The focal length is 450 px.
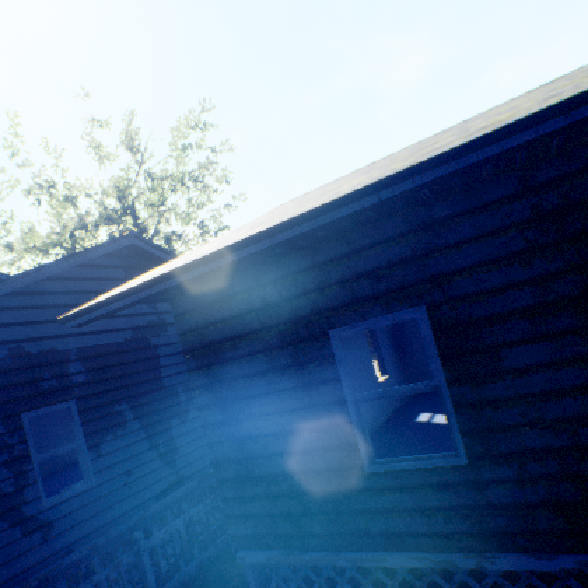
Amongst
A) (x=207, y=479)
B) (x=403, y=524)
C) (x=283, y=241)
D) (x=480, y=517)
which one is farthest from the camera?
(x=207, y=479)

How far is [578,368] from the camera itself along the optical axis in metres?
3.97

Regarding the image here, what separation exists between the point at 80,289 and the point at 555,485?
27.0ft

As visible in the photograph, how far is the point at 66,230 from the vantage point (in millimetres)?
33878

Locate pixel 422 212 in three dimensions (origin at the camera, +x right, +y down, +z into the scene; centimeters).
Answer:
(120, -75, 452)

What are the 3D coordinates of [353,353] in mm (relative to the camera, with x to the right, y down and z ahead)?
(1405, 1482, 10917)

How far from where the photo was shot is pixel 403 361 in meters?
14.6

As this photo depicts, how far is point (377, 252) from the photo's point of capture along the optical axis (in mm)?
4708

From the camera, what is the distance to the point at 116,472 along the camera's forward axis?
8009 millimetres

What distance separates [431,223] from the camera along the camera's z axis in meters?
4.49

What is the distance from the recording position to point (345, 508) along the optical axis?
487cm

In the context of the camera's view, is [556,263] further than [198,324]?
No

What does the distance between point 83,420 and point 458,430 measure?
6.51 meters

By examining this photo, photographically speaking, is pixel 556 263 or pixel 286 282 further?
pixel 286 282

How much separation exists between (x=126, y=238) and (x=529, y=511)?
27.6 ft

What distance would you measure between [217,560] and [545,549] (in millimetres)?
5814

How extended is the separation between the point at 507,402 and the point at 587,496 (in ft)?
3.25

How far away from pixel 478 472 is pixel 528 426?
64 cm

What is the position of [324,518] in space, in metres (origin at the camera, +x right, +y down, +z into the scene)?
(0.34, 2.61, 4.97)

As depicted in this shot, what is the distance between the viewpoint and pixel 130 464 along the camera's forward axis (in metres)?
8.35

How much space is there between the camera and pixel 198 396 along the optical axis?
5.73 metres

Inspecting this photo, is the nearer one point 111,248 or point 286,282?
point 286,282

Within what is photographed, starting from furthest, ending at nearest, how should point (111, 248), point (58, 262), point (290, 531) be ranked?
point (111, 248) → point (58, 262) → point (290, 531)
